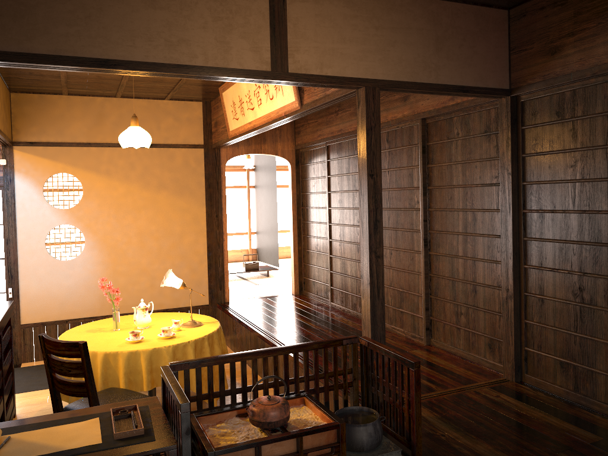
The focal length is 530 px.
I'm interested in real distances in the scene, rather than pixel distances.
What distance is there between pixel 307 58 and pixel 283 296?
462cm

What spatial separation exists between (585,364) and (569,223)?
88 centimetres

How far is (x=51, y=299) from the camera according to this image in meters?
6.04

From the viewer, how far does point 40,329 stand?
19.7 feet

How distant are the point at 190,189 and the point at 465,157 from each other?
145 inches

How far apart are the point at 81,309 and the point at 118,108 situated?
2.41m

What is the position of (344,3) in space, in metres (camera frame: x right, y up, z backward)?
(0.24, 1.24, -3.13)

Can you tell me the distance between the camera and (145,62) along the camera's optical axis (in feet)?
8.78

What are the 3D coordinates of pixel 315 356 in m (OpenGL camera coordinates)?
(0.07, -0.83, -3.05)

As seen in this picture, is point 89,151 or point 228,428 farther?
point 89,151

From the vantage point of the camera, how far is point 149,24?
2.69m

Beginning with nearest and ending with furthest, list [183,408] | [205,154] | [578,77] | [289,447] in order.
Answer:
[183,408]
[289,447]
[578,77]
[205,154]

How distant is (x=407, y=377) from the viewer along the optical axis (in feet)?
8.90

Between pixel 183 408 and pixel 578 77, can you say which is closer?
pixel 183 408

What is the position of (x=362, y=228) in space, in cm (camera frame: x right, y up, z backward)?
(36, -10, -328)

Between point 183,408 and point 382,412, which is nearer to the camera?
point 183,408

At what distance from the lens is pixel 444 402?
338cm

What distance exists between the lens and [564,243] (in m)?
3.35

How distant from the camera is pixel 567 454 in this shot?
8.75 feet

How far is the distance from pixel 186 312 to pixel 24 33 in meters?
4.68

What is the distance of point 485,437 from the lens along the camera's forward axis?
2.87 m

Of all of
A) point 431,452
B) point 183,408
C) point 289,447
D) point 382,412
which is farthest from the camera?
point 382,412

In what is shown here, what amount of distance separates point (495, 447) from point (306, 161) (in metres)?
4.80
